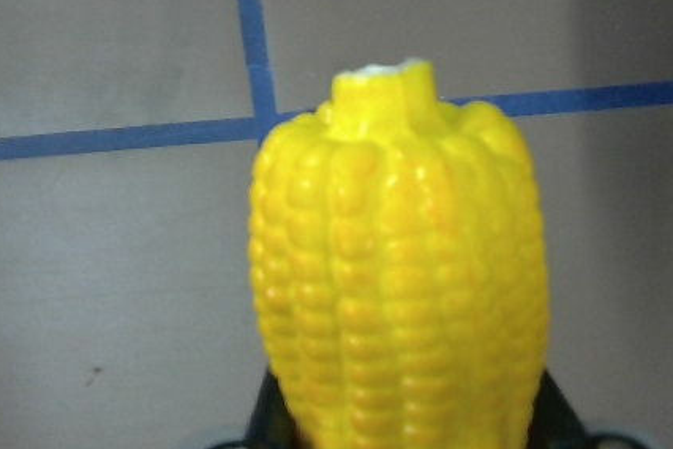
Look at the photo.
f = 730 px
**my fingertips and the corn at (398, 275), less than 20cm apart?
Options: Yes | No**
Yes

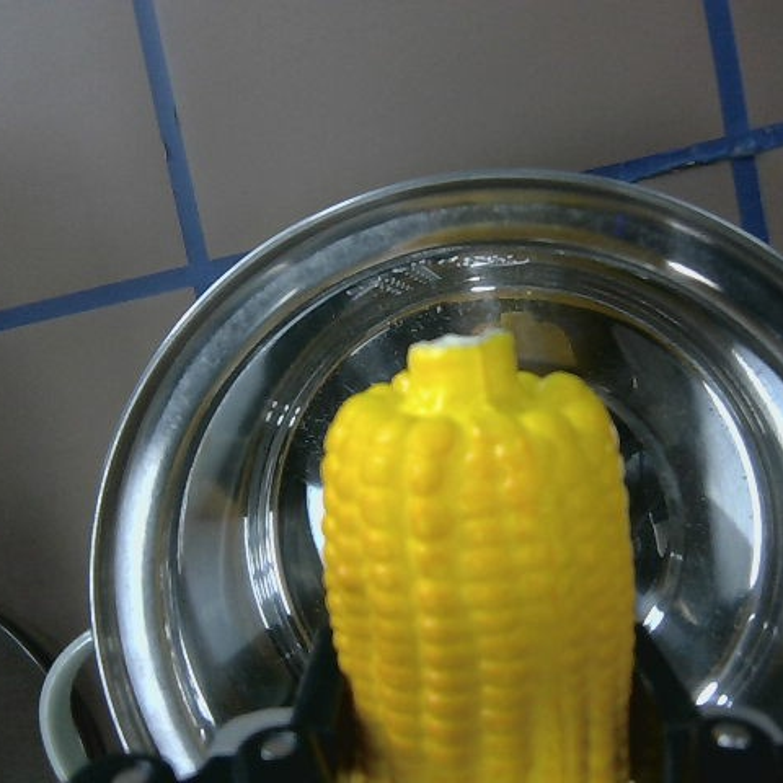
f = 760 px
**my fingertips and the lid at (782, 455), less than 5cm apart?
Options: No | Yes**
No

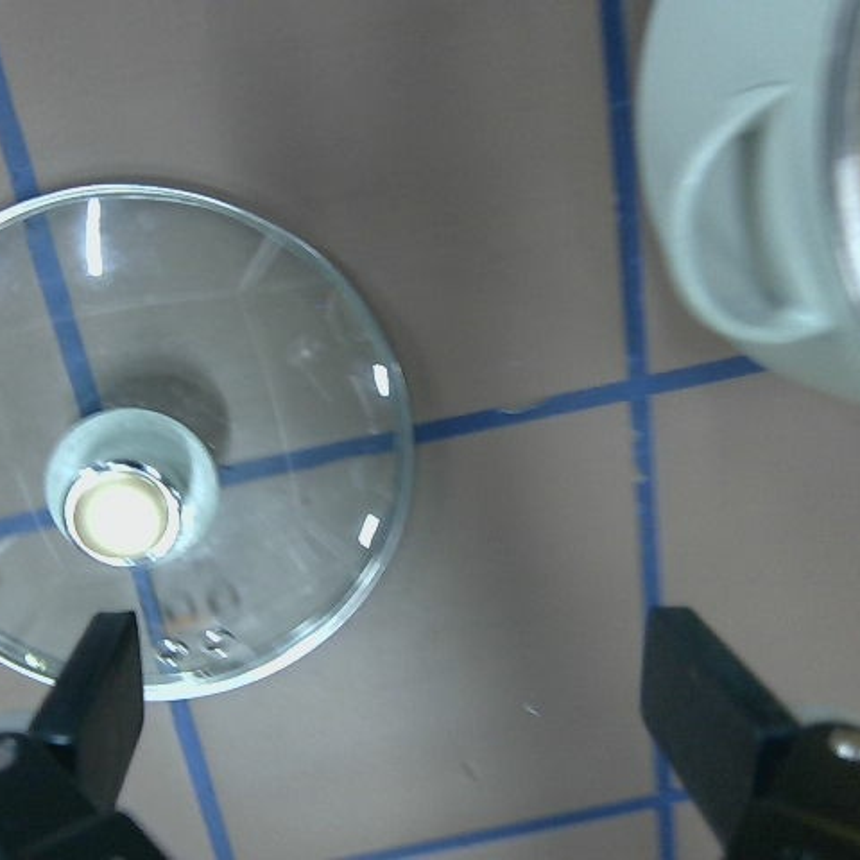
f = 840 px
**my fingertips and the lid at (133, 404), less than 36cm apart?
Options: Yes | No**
Yes

